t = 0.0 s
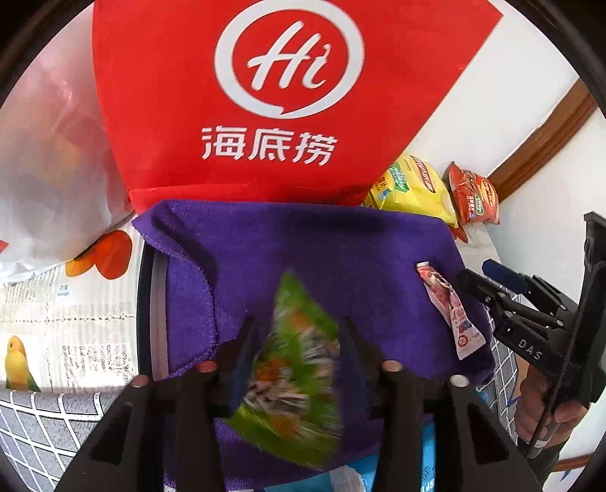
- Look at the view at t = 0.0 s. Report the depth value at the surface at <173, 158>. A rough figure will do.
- 13 cm
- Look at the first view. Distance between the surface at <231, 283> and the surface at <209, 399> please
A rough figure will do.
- 12 cm
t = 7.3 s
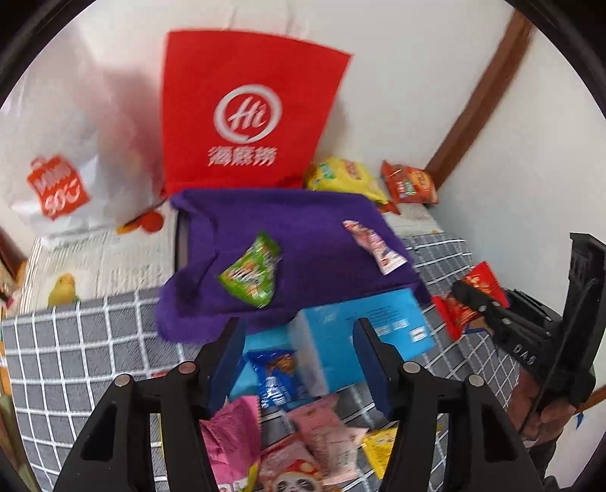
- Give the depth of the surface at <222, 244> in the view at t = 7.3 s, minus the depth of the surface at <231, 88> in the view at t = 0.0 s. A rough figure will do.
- 20 cm
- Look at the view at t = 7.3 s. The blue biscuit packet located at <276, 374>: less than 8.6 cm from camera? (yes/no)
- No
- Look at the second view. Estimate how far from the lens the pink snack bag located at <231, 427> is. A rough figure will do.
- 15 cm
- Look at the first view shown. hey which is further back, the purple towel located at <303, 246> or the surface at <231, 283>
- The purple towel located at <303, 246>
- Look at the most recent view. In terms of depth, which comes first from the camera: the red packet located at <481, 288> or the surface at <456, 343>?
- The red packet located at <481, 288>
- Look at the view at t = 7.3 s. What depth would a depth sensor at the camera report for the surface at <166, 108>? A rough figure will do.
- 20 cm
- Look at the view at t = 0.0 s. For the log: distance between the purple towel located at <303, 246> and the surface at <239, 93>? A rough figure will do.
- 14 cm
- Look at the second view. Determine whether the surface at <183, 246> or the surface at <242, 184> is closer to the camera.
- The surface at <183, 246>
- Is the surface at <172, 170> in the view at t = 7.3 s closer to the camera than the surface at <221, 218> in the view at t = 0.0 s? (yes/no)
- No
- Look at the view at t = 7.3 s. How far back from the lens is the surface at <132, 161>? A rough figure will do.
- 23 cm
